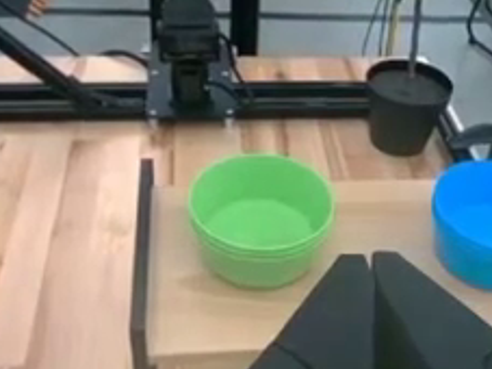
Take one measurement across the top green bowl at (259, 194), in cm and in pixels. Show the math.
Real size ≈ 12.1 cm
Edge pixels: (189, 206), (332, 206)
Size in pixels = 332 − 189 = 143 px
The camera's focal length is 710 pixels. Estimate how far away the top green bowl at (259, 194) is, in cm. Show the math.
Distance = focal length × real size ÷ size in pixels = 710 × 12.1 ÷ 143 = 60.1 cm
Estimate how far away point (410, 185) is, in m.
0.701
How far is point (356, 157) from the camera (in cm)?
96.6
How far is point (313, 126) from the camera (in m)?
1.019
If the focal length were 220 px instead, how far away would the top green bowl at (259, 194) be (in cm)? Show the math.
Distance = focal length × real size ÷ size in pixels = 220 × 12.1 ÷ 143 = 18.6 cm
